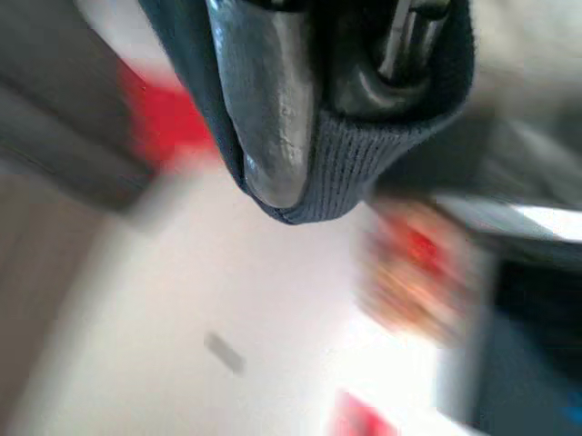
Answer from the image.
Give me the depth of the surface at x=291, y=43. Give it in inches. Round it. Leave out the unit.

3

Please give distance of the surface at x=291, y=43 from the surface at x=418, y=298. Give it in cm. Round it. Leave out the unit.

99

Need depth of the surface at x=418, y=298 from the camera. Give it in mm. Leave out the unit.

978

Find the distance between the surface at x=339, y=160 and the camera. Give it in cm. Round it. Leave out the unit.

7

